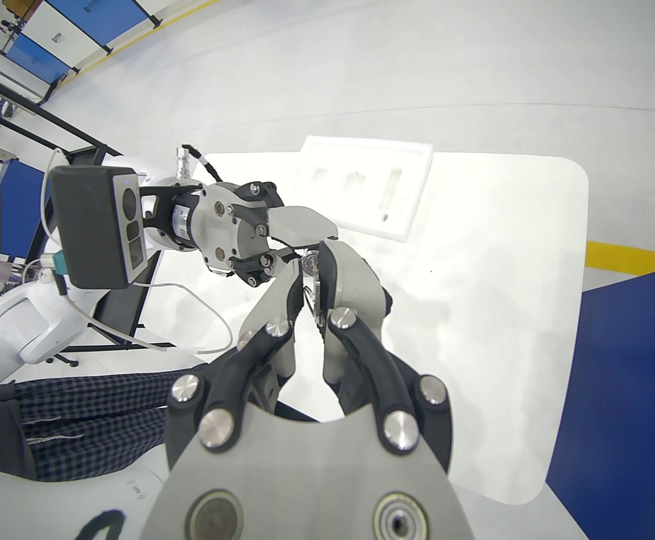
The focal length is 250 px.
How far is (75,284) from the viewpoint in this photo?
0.139 meters

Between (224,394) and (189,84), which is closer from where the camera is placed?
(224,394)

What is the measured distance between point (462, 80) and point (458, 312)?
1.361 meters

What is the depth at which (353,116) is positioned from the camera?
138.4 centimetres

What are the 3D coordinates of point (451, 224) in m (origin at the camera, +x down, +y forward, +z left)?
(-0.077, 0.472, -0.275)

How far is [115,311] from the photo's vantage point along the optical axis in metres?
1.065

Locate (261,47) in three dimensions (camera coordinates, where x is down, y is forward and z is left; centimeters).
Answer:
(-173.2, 188.1, 40.2)

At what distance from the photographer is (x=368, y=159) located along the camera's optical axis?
1.773ft

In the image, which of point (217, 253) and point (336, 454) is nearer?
point (336, 454)

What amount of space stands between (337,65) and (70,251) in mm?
1912

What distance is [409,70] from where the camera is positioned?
1307mm

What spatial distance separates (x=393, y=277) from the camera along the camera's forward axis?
494 mm

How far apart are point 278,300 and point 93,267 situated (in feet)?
0.379

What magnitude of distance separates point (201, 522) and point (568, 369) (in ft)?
1.758

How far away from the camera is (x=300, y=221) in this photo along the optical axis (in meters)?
0.177

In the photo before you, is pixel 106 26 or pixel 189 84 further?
pixel 106 26

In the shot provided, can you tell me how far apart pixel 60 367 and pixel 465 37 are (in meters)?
3.661

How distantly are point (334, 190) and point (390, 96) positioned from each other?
1.149 meters

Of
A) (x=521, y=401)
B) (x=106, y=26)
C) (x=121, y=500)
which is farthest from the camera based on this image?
(x=106, y=26)

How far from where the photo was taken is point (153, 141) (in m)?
2.130

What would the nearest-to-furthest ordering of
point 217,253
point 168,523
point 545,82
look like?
point 168,523
point 217,253
point 545,82

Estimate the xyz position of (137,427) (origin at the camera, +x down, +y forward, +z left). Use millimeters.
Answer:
(522, 761, 553)

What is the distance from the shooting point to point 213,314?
2.162 ft
